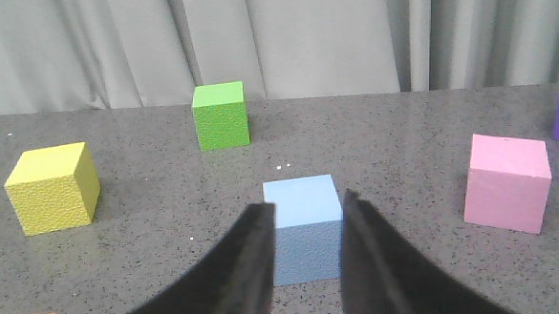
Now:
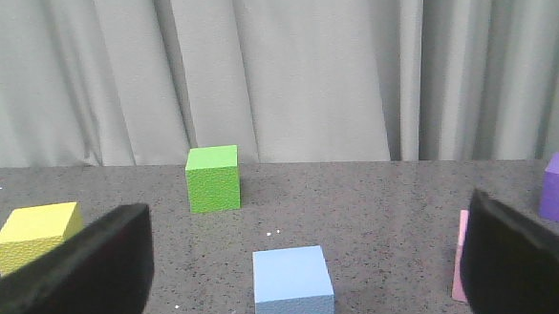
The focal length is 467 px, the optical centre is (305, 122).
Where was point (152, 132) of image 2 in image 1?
[156, 72]
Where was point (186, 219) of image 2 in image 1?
[196, 157]
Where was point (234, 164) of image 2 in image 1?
[241, 100]
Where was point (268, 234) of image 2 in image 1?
[279, 167]
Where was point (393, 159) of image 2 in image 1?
[403, 90]
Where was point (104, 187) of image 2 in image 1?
[113, 129]
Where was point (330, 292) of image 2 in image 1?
[341, 218]
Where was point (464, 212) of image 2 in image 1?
[476, 137]
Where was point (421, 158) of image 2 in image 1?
[432, 88]
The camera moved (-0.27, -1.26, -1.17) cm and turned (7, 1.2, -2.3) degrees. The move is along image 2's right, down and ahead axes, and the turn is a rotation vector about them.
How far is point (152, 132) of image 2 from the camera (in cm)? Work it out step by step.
Match in image 1: (156, 72)
Lens distortion: small
Corrected for the turn = (156, 72) rotated by (-7, -1.2, 2.3) degrees = (147, 123)
Parallax in y = 123 - 132 = -9 px, too small to triangulate
Estimated depth ≈ 67.9 cm
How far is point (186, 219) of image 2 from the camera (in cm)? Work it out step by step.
Match in image 1: (196, 157)
Lens distortion: small
Corrected for the turn = (196, 157) rotated by (-7, -1.2, 2.3) degrees = (181, 211)
Parallax in y = 211 - 219 = -8 px, too small to triangulate
Estimated depth ≈ 56.3 cm
